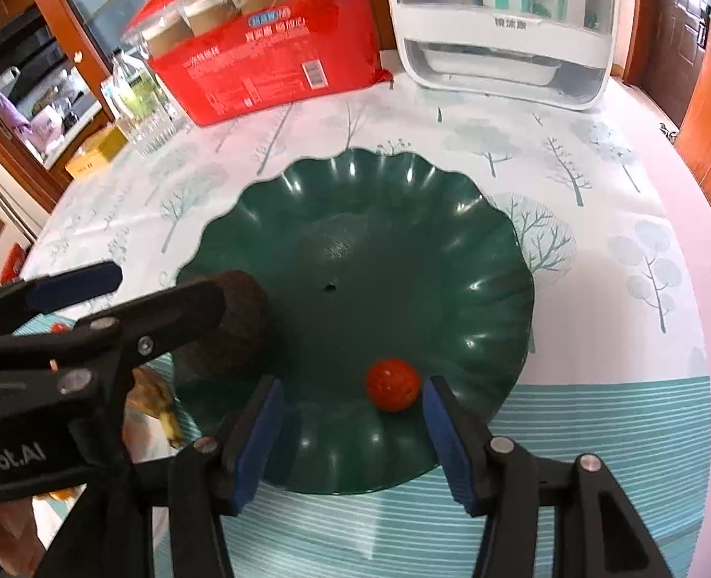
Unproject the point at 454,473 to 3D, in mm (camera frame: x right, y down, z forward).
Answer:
(29, 53, 78)

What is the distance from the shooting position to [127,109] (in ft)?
1.513

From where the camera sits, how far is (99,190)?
41.6 centimetres

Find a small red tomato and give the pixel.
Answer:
(393, 376)

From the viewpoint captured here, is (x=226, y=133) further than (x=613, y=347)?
Yes

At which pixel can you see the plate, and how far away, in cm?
(377, 212), 22.9 cm

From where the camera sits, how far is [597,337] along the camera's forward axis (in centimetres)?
16.1

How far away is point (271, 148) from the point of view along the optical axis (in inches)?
12.61

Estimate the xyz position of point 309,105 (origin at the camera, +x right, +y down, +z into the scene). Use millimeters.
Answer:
(-58, -234, 356)

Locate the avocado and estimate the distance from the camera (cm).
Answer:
(237, 337), 15.8 cm

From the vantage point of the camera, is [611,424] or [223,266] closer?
[611,424]

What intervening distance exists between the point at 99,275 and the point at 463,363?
0.202m

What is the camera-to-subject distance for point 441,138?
0.273 meters

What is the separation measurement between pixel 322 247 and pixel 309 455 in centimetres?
13.9

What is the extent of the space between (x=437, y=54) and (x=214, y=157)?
0.292 meters

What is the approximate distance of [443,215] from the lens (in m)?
0.210

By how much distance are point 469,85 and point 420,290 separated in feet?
0.931

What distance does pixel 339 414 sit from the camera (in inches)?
6.66

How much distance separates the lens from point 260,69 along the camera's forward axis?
1.021 ft

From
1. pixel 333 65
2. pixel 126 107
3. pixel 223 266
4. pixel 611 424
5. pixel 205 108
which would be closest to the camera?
pixel 611 424
